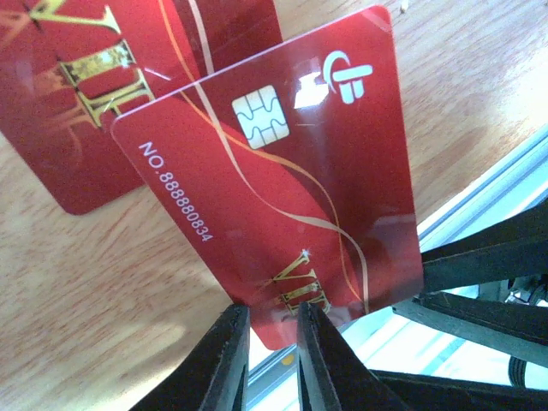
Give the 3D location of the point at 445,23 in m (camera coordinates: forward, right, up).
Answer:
(0.093, 0.049, 0.050)

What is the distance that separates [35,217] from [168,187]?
24mm

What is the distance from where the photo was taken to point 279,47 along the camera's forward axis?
0.061 meters

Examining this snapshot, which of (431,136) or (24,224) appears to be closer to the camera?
(24,224)

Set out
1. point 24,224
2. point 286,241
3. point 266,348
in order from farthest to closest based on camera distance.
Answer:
point 266,348 → point 286,241 → point 24,224

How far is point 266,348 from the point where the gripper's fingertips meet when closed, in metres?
0.018

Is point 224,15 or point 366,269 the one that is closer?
point 224,15

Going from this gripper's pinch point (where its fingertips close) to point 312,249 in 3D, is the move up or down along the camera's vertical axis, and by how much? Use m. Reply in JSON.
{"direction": "up", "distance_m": 0.022}

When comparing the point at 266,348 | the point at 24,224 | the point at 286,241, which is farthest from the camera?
the point at 266,348

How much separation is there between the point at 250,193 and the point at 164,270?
0.089 feet

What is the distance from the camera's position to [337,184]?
7.9 centimetres

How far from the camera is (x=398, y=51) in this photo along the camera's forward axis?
0.088 m

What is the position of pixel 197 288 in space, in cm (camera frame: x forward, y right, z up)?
(8.5, -1.9, -2.2)

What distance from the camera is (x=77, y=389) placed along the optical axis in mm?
79

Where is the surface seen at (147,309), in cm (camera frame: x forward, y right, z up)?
(8.0, -3.0, -2.6)

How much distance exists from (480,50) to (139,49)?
0.103m

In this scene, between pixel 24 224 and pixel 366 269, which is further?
pixel 366 269

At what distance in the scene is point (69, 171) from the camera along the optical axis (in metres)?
0.060

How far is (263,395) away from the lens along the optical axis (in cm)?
13.4

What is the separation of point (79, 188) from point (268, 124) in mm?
38

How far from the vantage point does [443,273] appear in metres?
0.104

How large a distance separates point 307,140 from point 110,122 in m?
0.038

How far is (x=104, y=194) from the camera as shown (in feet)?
0.211

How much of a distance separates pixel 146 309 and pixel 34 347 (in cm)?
2.3

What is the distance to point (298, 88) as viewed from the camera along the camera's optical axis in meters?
0.065

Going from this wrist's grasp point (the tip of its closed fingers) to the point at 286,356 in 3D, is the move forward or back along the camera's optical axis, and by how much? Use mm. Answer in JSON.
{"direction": "forward", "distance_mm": 43}

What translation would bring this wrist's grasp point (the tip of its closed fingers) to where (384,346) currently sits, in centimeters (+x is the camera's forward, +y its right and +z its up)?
(6.0, 5.2, -3.3)
